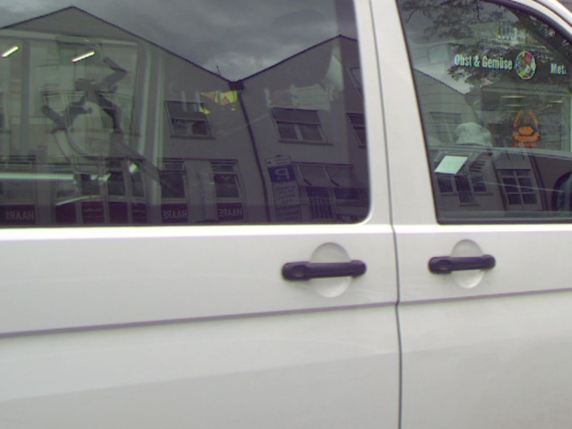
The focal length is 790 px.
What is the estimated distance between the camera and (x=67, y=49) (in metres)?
1.49

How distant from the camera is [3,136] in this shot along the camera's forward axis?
1.42 metres

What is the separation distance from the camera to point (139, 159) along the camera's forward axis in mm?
1703

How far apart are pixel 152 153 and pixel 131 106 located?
14 cm

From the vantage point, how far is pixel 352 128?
1.81m

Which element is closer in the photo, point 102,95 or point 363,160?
point 102,95

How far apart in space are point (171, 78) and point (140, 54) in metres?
0.08

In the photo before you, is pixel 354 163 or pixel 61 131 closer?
pixel 61 131

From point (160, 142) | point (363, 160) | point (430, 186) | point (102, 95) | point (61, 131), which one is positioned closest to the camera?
point (61, 131)

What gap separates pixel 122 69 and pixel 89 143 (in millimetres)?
172

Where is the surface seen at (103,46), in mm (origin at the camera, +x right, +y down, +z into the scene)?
(-348, -312, 1515)

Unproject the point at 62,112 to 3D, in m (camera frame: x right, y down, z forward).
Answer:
(-0.46, -0.21, 1.66)

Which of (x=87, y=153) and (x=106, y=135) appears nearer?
(x=106, y=135)

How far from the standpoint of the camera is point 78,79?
1.52 meters

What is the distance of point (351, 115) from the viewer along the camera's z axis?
1934 mm

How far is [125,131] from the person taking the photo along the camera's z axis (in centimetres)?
164

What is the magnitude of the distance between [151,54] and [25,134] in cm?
30

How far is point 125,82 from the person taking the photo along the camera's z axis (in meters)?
1.62

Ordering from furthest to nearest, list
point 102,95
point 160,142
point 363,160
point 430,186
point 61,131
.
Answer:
point 430,186
point 363,160
point 102,95
point 160,142
point 61,131

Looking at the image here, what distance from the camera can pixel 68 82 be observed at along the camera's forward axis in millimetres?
1528

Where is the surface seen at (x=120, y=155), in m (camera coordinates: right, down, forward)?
(-0.32, -0.11, 1.57)

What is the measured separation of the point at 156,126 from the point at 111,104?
7.4 inches

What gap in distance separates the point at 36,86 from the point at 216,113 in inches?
14.5
